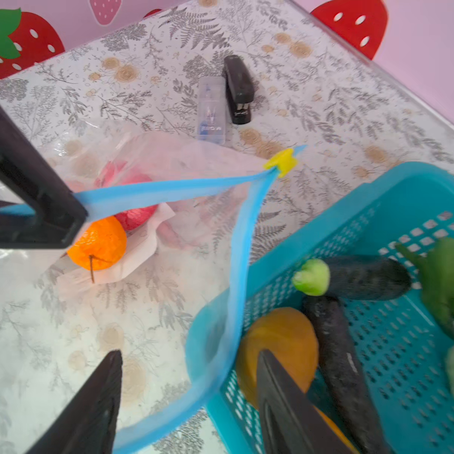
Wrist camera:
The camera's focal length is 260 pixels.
**After spinning the image a half circle, would the dark eggplant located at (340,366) lie right or left of centre?**
Left.

**Suppose you stand behind the camera facing the same way. Which shoulder, left or right, is the dark eggplant closer to?**
Right.

**If you stood in front of the camera looking at it, would the teal basket located at (416,207) be on your right?**
No.

